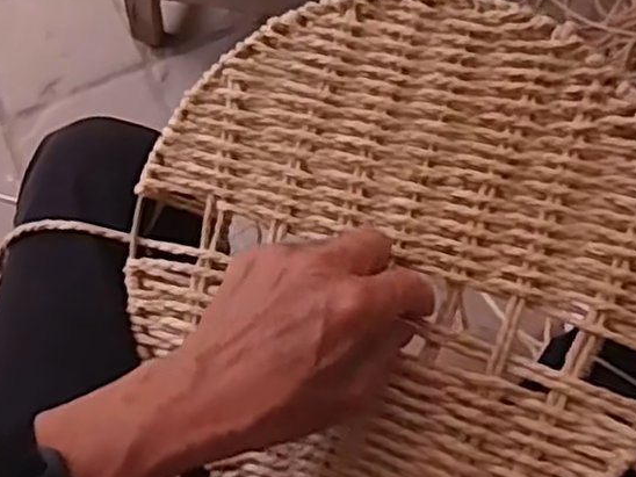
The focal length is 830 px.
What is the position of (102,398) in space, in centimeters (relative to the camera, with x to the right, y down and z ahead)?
(-9.3, 6.8, 35.0)

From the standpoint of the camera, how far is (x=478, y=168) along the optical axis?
1.398 ft

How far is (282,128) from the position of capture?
443mm

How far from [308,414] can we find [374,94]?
169 millimetres

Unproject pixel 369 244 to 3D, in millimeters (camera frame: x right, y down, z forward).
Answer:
(23, 2, 399)

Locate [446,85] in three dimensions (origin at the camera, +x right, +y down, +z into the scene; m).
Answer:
(0.064, -0.079, 0.429)

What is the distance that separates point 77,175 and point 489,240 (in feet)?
0.773

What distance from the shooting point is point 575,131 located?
42.1 centimetres

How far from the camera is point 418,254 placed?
42.9 cm

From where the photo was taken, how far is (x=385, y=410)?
0.431m

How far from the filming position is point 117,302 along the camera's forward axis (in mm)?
454

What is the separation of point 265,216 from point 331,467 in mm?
133

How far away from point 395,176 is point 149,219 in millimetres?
166

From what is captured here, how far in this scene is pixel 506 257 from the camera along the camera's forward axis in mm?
424

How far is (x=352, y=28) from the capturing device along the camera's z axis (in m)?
0.438

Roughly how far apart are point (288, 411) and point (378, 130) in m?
0.156

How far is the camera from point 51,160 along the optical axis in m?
0.500
